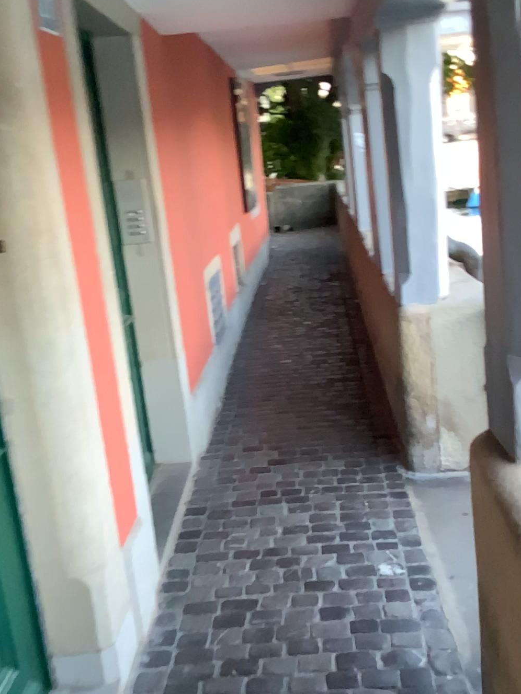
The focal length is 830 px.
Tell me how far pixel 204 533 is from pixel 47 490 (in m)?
1.18

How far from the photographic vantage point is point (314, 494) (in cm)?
355

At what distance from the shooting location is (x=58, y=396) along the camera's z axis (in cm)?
218

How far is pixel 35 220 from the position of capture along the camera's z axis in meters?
2.06

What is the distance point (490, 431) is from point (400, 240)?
182 cm

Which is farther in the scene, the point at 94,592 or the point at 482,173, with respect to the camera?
the point at 94,592

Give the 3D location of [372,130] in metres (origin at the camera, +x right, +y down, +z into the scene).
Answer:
(0.46, -0.89, 3.44)

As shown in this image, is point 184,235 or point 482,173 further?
point 184,235

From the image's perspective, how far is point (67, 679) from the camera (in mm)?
2256

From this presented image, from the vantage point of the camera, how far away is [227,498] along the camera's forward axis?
141 inches

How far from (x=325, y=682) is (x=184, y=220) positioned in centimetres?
256

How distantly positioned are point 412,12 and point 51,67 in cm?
148

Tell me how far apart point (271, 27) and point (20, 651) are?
10.1 feet

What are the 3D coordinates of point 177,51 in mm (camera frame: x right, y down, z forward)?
(-411, -1451, 4119)

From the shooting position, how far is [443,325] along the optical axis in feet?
11.8

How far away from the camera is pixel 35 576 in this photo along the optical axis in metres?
2.23

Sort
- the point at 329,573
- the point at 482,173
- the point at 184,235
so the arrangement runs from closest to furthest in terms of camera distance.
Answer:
1. the point at 482,173
2. the point at 329,573
3. the point at 184,235

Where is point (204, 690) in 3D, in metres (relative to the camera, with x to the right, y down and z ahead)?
(-0.16, 0.95, 2.27)

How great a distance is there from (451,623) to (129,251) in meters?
1.97

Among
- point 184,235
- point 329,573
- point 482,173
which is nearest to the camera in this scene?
point 482,173

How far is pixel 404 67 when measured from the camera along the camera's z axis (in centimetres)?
329

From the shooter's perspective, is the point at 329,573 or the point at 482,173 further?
the point at 329,573

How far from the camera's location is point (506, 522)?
1.59m
